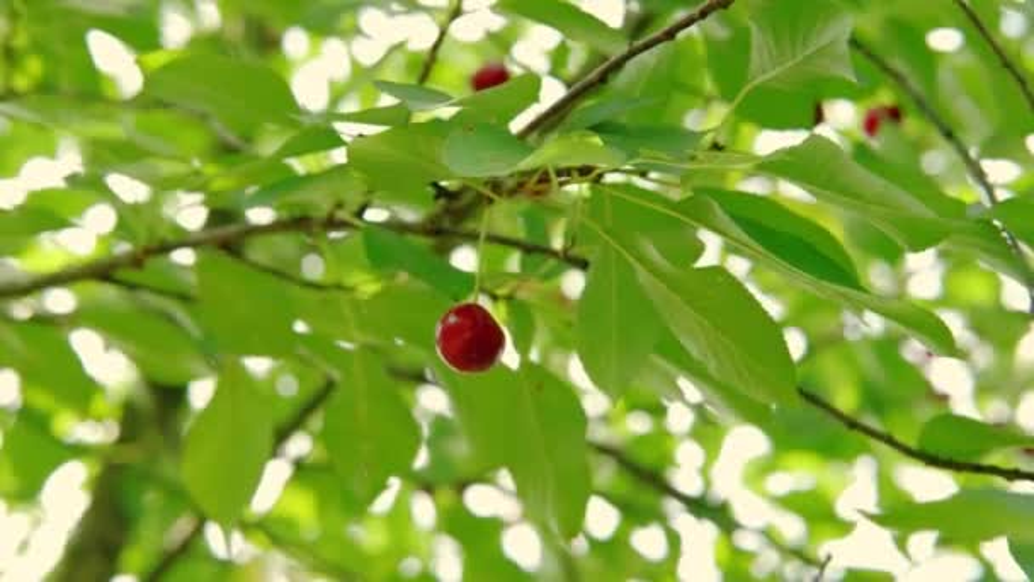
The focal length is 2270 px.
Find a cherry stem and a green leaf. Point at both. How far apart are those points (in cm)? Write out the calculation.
Cherry stem: at (482, 251), depth ~ 61.0 cm
Green leaf: at (789, 262), depth ~ 57.8 cm
Gap across the image ~ 7.9 cm
Depth gap = 61.0 - 57.8 = 3.2 cm
Straight-line distance = sqrt(gap across the image**2 + depth gap**2) = sqrt(7.9**2 + 3.2**2) = 8.5 cm
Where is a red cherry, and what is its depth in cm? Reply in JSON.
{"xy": [470, 337], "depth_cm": 61.7}
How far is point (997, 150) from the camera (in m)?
0.720
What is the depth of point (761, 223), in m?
0.598
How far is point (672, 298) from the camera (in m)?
0.582
